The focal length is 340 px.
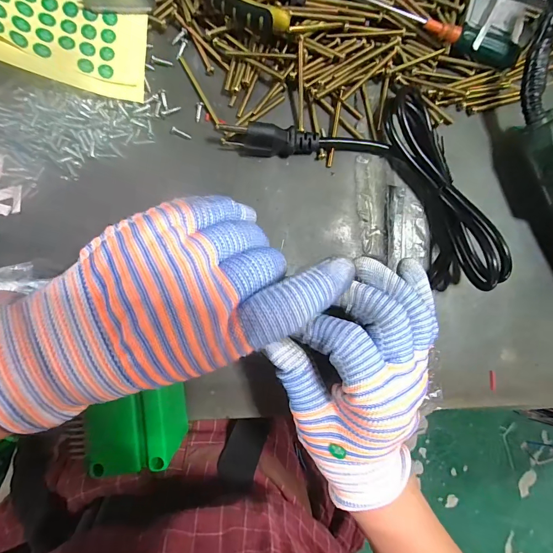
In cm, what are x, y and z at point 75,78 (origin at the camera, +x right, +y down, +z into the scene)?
(-13.3, -13.1, 22.4)

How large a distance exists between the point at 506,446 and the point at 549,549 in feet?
1.260

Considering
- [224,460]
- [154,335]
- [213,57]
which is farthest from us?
[224,460]

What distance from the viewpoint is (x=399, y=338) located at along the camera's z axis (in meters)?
0.176

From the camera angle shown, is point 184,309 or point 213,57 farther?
point 213,57

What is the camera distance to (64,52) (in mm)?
222

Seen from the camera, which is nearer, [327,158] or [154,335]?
[154,335]

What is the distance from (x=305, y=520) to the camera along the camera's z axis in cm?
24.9

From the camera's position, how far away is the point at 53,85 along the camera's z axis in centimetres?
23.3

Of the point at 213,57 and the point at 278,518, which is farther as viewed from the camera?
the point at 213,57

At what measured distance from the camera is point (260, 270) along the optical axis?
0.516 feet

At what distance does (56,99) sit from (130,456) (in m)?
0.238

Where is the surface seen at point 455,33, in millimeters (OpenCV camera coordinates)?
(129, -176, 245)

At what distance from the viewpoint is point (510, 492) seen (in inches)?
42.40

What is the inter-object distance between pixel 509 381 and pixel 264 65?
0.307 meters

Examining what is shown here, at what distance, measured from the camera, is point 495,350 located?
0.886 ft

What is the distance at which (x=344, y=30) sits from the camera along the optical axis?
0.244m

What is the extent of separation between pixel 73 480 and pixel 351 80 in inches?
15.38

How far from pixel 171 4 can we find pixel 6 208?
0.187 m

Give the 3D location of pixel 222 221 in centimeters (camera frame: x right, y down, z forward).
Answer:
(-2.7, -2.7, 16.8)

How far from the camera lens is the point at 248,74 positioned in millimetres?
245

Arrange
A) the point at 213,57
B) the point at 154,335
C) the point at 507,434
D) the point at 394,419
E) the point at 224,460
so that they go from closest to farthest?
the point at 154,335, the point at 394,419, the point at 213,57, the point at 224,460, the point at 507,434

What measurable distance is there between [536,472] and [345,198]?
130.2 cm
